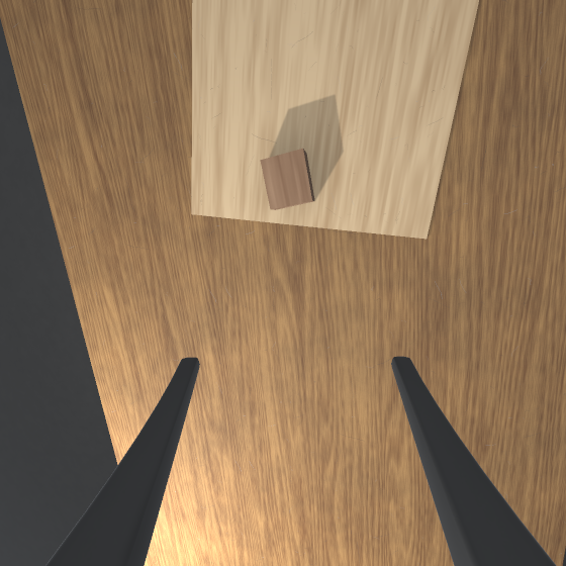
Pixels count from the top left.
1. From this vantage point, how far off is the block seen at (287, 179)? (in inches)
Approximately 9.6 in.
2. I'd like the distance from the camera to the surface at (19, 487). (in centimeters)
Approximately 173.9 cm.
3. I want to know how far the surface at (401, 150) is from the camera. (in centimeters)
Approximately 23.8 cm.
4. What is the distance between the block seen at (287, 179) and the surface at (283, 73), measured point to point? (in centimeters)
Approximately 9.1 cm.
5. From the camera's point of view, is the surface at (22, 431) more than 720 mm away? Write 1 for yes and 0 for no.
1
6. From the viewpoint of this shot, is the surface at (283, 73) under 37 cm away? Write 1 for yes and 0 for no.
1
